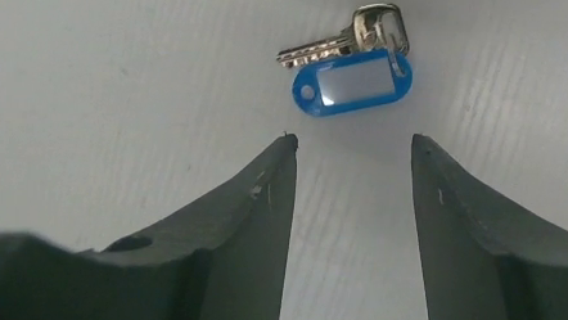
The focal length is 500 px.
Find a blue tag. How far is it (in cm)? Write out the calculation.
Position in the image: (360, 81)
Edge pixels: (293, 95), (411, 69)
Size in the image = sqrt((411 - 293)^2 + (95 - 69)^2) = 121 px
True size ≈ 4.9 cm
Depth = focal length * true size / size in the image = 500 * 4.9 / 121 = 20.2 cm
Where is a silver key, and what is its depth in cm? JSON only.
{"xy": [377, 27], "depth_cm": 19.9}
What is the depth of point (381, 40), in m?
0.199
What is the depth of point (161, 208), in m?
0.215
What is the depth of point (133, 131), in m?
0.213
